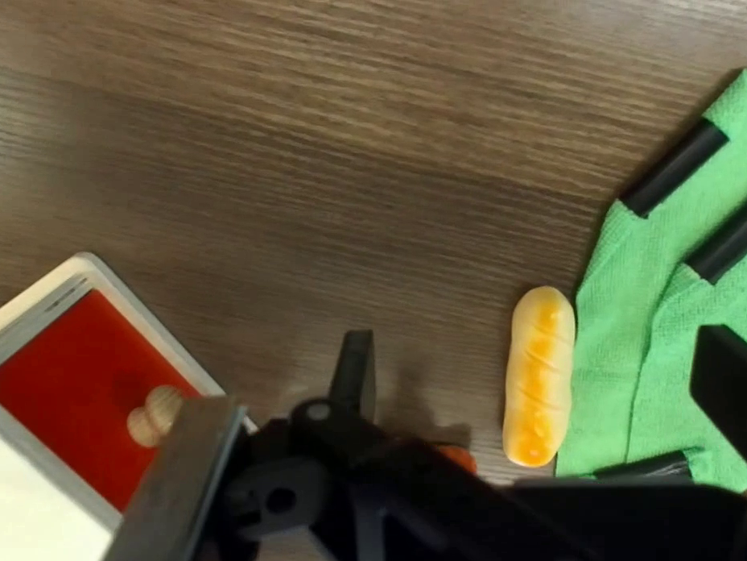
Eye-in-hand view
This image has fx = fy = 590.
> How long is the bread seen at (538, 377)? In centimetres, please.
close to 9.6 centimetres
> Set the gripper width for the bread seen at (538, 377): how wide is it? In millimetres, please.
roughly 33 millimetres
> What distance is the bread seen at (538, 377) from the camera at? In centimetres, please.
29.3 centimetres.
